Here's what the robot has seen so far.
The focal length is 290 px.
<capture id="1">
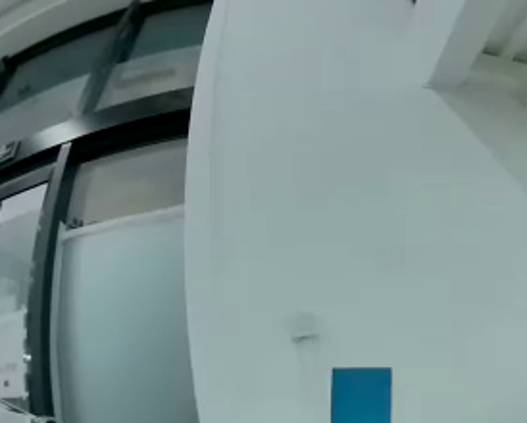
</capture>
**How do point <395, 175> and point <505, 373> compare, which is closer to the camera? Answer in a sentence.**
It looks like point <505, 373> is nearer.

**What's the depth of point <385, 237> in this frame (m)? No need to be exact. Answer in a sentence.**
I'd say 1.01 m.

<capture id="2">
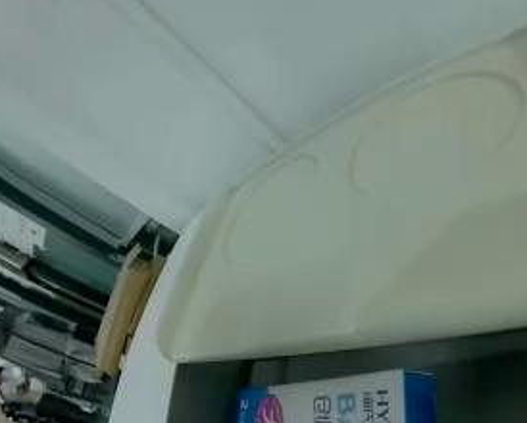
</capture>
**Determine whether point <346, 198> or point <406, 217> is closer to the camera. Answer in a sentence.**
Point <406, 217> is in front.

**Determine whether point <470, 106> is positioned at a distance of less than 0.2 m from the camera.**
yes

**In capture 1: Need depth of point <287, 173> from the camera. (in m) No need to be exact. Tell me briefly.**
Looks like 1.20 m.

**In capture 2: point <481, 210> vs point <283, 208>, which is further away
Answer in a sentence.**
The more distant is point <283, 208>.

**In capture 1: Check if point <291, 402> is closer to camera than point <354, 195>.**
yes

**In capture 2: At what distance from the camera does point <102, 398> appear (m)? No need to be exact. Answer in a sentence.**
Its depth is about 2.30 m.

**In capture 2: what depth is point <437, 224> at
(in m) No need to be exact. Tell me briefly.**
0.07 m.

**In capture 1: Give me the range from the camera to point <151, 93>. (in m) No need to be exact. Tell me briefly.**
Approximately 2.13 m.

